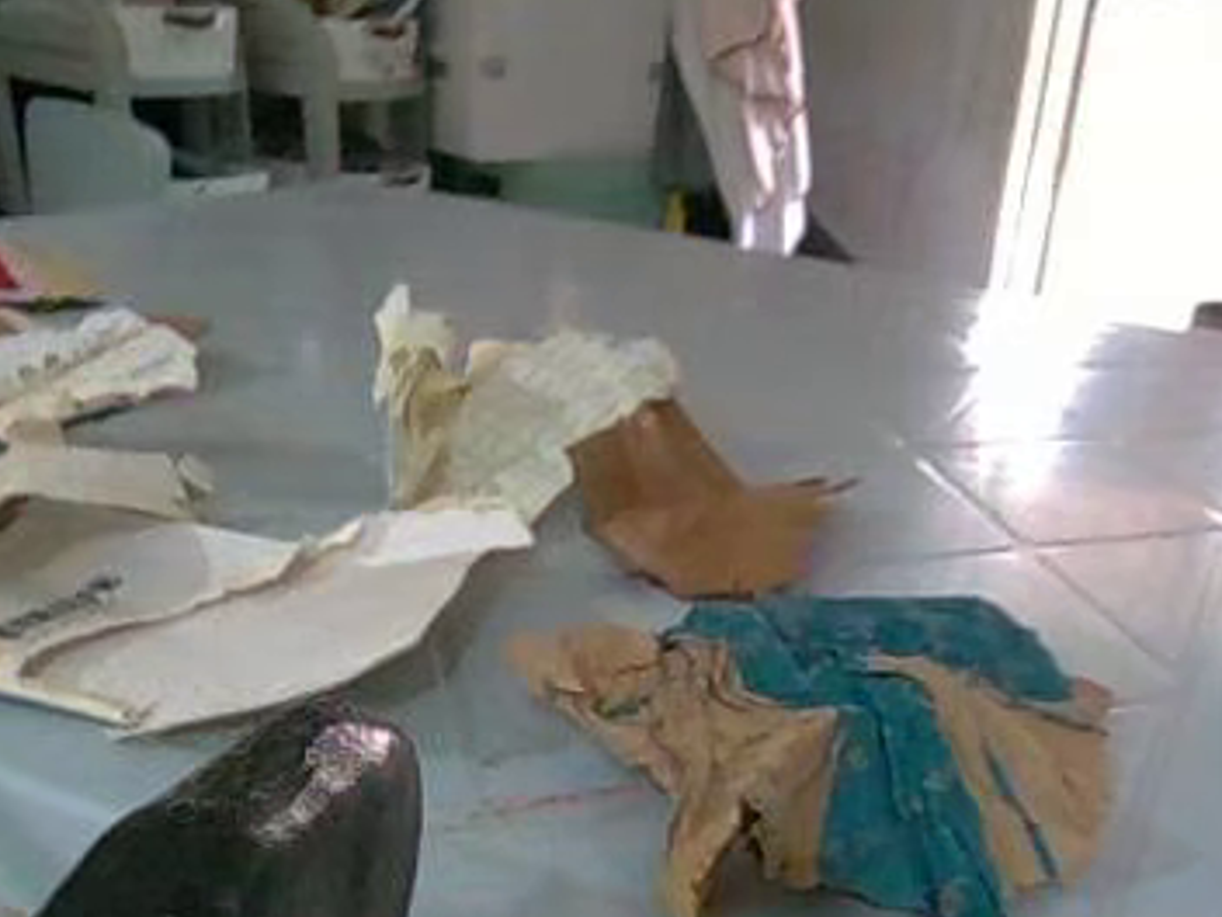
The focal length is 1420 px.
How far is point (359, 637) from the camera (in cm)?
34.8
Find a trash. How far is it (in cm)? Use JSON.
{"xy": [668, 508], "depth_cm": 45.4}
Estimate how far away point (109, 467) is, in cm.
41.6
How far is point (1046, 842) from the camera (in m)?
0.300
